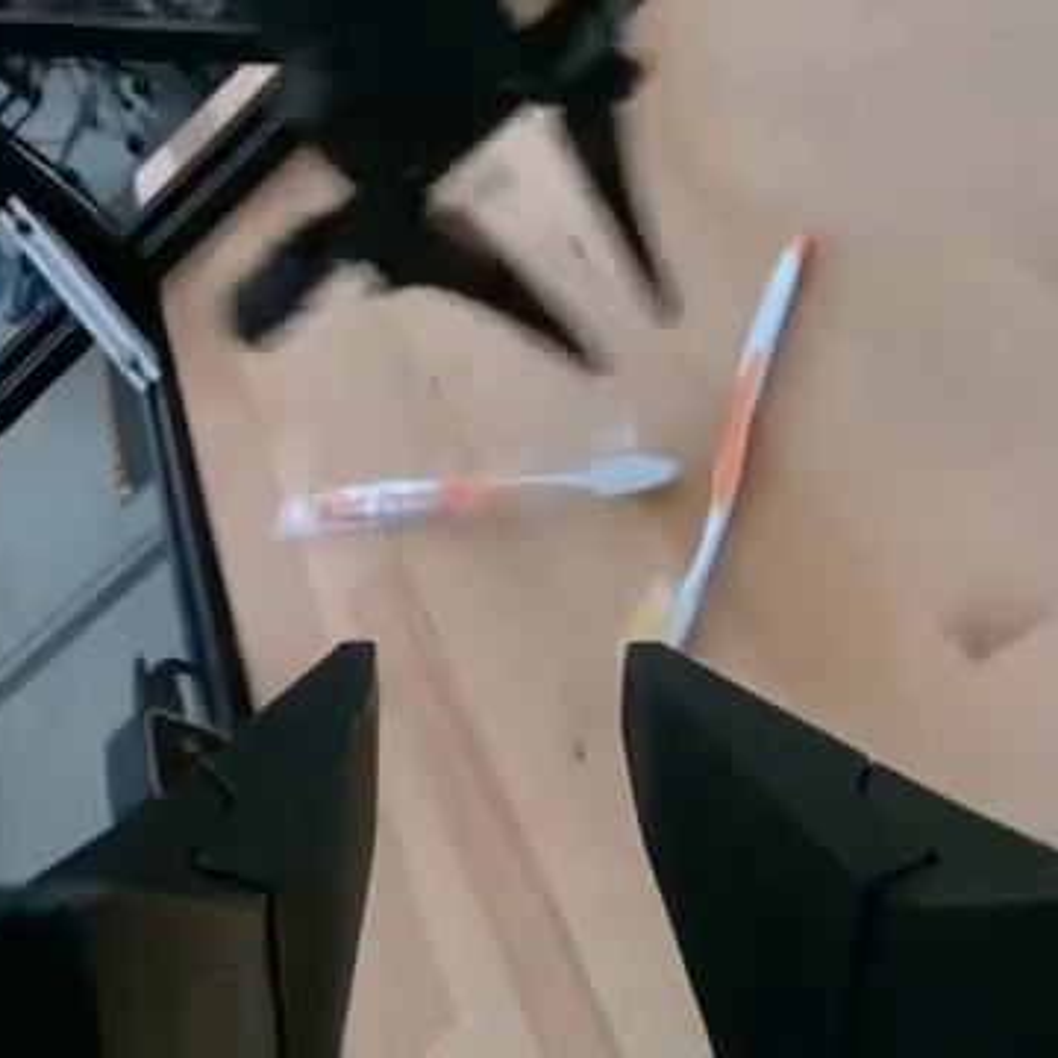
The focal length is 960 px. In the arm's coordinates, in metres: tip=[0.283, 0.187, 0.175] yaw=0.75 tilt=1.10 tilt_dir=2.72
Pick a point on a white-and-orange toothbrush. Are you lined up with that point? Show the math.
White-and-orange toothbrush: at (377, 504)
Spot straight below the gripper: (924, 943)
Offset right in the picture ~ -0.176 m
Offset up in the picture ~ 0.204 m
Picture right, in the arm's axes = (cos(yaw), sin(yaw)) = (cos(0.75), sin(0.75)) = (0.732, 0.682)
Picture up, in the arm's axes = (-sin(yaw), cos(yaw)) = (-0.682, 0.732)
Move = offset right * picture right + offset up * picture up = -0.176 * (0.732, 0.682) + 0.204 * (-0.682, 0.732) = (-0.268, 0.029) m
Target = tip + move = (0.283, 0.187) + (-0.268, 0.029) = (0.015, 0.216) m
Length of the move = sqrt((-0.268)**2 + 0.029**2) = 0.270 m
Lined up (within 0.02 m)? 0.270 >= 0.02, so no
